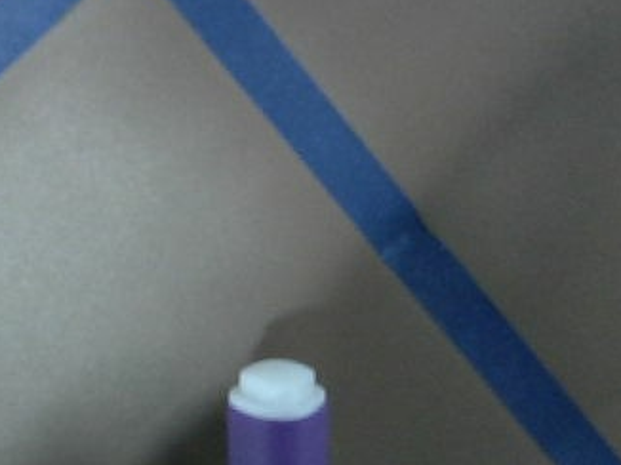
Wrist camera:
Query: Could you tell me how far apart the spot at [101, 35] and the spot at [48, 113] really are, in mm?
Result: 16 millimeters.
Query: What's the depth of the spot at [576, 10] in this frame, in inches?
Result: 6.2 inches.
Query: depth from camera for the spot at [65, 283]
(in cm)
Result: 15.0 centimeters.
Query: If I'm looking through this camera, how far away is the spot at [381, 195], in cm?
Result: 15.7 centimeters.
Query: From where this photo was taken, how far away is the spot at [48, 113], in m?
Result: 0.146 meters.
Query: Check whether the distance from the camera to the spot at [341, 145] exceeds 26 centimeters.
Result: Nope.
